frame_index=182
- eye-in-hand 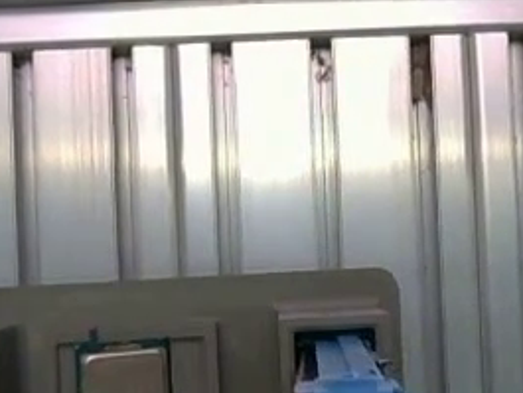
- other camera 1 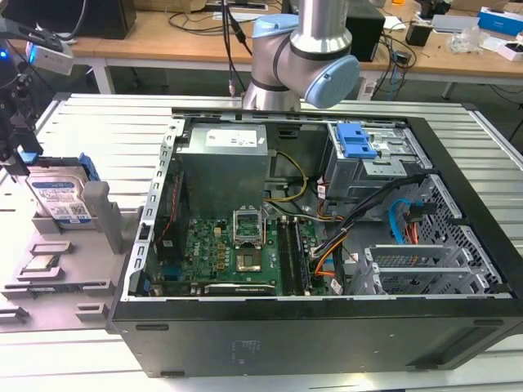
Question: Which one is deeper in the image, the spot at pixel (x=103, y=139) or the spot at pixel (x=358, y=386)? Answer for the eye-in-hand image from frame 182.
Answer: The spot at pixel (x=103, y=139).

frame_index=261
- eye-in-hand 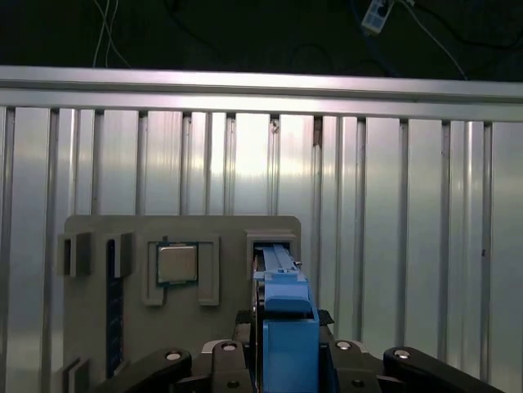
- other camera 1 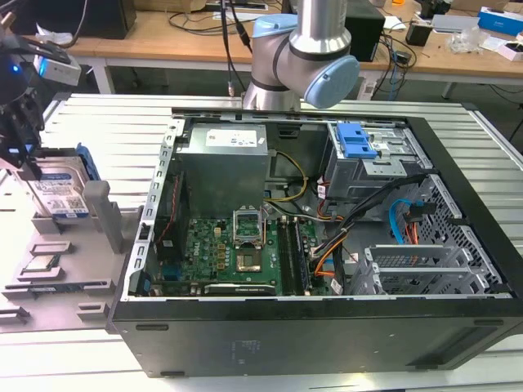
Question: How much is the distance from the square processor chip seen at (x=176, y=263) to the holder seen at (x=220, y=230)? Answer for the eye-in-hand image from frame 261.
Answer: 1.8 in.

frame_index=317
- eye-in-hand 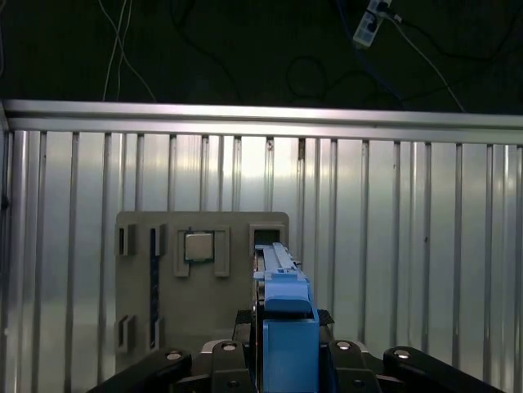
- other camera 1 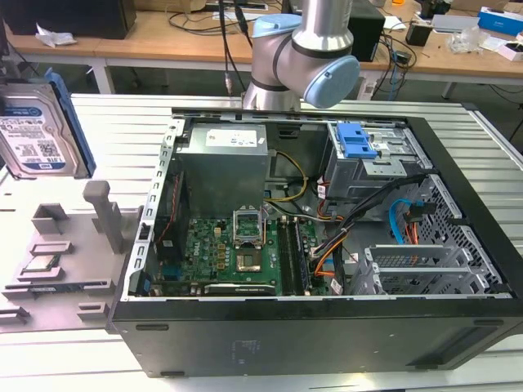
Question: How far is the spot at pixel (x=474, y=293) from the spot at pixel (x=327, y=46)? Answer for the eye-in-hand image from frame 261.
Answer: 41.0 in.

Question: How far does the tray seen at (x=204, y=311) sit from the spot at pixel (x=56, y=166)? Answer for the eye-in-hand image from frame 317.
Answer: 10.0 in.

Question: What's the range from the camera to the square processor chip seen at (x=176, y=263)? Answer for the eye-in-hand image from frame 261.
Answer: 10.8 in.

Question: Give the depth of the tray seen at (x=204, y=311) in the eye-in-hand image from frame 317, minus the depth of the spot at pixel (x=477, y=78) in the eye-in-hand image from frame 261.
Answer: -30.4 in.

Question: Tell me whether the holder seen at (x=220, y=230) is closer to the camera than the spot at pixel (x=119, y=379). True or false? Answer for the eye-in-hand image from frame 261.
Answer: False.

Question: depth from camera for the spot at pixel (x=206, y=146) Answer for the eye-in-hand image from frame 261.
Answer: 11.7 in.

